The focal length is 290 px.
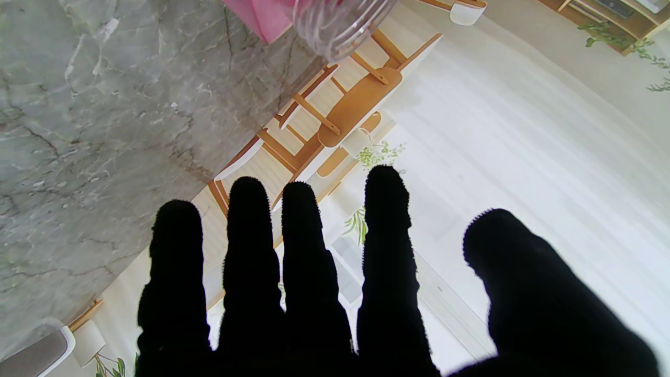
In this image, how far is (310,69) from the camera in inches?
19.34

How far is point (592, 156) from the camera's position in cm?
40.3

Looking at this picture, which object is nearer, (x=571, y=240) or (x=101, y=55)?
(x=101, y=55)

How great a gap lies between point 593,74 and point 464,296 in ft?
1.247

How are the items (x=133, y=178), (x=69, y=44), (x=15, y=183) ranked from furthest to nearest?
1. (x=133, y=178)
2. (x=15, y=183)
3. (x=69, y=44)

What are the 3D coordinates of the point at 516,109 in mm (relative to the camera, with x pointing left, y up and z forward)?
(-289, 124, 435)

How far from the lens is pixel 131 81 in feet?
0.730

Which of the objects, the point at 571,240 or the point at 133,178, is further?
the point at 571,240

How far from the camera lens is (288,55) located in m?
0.389

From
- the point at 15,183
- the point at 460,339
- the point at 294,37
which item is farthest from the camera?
the point at 460,339

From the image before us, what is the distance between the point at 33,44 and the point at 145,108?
0.352 feet

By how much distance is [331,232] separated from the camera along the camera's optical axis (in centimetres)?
49.5

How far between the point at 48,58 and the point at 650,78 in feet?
2.199

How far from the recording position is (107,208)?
341 millimetres

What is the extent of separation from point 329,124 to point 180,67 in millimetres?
292

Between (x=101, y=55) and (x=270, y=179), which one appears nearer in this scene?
(x=101, y=55)

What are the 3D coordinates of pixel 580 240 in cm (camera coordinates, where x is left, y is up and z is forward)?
(-35.4, -6.9, 39.6)

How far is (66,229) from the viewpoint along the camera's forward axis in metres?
0.308

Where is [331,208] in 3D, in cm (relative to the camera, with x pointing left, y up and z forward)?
(-0.6, -3.1, 49.8)

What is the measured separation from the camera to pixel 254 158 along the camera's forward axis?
1.825 feet

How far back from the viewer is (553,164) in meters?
0.415

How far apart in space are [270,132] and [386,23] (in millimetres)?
289

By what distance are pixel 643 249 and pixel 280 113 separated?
0.586 metres
